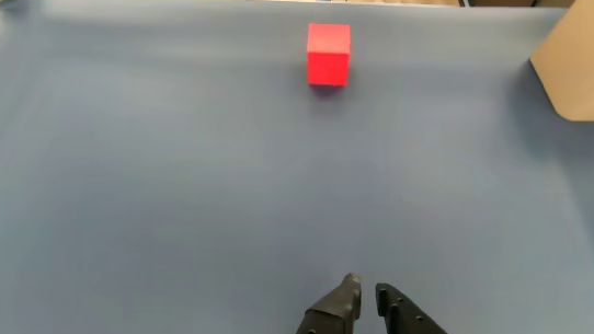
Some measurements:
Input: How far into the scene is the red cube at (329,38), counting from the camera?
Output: roughly 8.6in
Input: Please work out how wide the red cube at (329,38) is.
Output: roughly 1.3in
